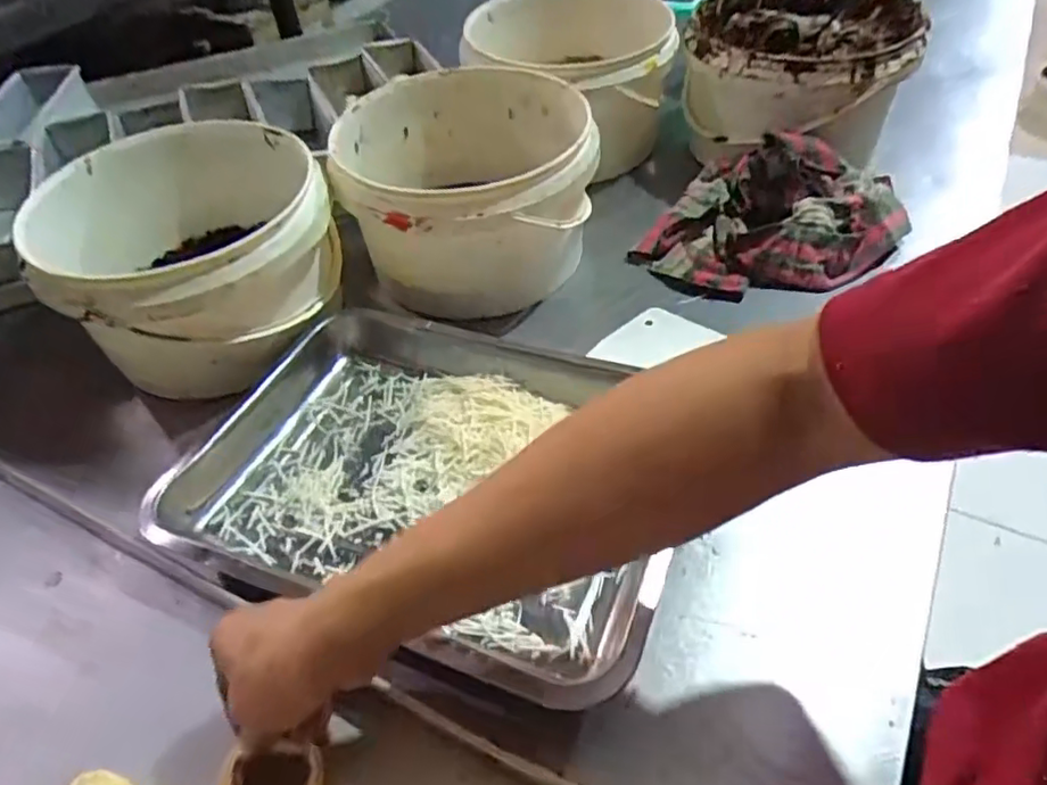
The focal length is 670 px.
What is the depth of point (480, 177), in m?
0.583
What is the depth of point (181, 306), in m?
0.529
